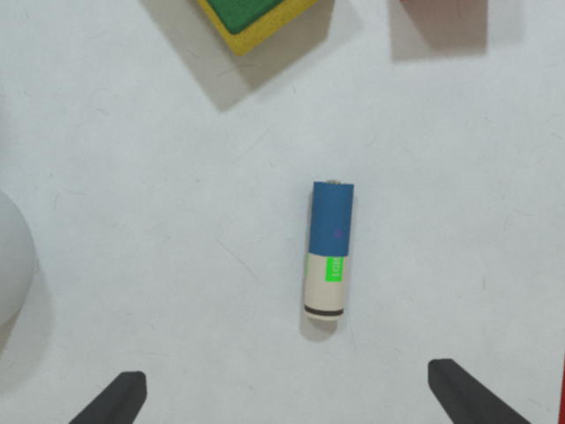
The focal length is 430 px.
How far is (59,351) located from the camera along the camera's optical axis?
0.775 ft

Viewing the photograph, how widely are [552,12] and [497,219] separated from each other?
11.4cm

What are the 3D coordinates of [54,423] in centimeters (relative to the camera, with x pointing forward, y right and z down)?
(23.9, -12.7, 11.7)

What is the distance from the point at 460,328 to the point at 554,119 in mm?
126

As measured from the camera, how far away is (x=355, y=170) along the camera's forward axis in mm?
234

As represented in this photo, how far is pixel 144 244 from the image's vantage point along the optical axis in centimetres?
23.3

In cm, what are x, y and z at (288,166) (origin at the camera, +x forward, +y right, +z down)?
(23.2, 0.3, -2.4)

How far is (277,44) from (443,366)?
178mm

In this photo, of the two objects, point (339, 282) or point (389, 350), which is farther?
point (389, 350)

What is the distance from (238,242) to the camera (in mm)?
235

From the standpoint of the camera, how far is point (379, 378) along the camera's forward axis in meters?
0.244

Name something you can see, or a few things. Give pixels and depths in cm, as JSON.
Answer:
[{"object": "battery", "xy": [328, 250], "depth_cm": 21.5}]

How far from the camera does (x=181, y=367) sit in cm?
23.9

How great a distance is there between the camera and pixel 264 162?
23.2 cm

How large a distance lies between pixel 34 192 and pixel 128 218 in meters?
0.051

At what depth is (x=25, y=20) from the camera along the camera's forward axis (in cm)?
22.2
